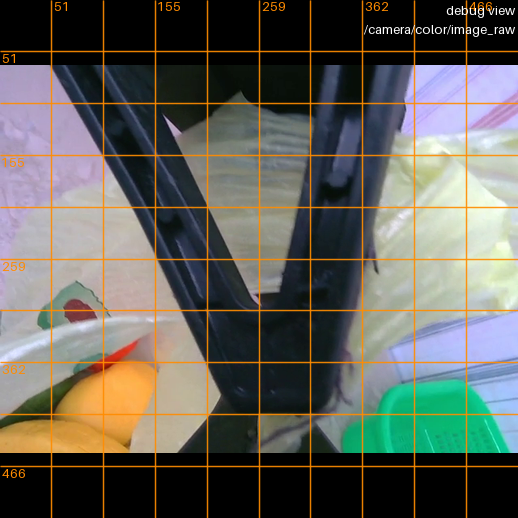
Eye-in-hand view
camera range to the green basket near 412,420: 19.6 inches
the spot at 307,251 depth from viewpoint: 2.4 inches
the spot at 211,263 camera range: 2.5 inches
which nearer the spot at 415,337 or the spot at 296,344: the spot at 296,344
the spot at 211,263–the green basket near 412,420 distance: 22.2 inches
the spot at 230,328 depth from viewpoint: 2.6 inches
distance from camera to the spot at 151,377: 11.7 inches
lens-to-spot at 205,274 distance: 2.6 inches
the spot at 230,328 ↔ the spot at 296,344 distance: 0.5 inches
